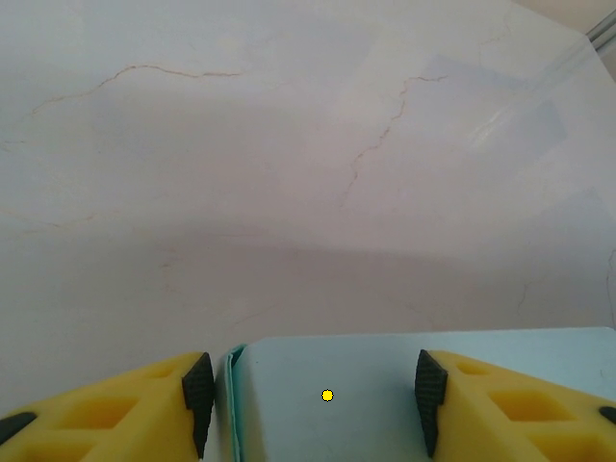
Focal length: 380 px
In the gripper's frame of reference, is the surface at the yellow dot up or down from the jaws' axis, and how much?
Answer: 0.2 centimeters down relative to the gripper axis.
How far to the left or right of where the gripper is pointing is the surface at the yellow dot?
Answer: Looks like 0.3 centimeters right.
